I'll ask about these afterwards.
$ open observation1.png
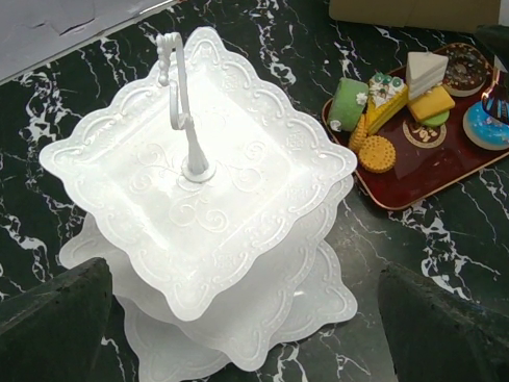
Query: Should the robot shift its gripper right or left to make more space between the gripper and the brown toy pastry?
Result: Left.
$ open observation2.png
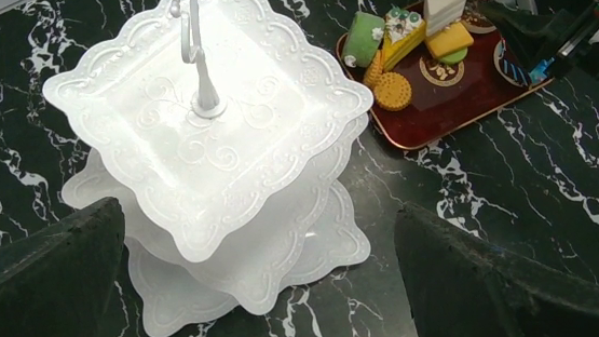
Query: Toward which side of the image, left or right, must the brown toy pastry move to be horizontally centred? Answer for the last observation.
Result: Left.
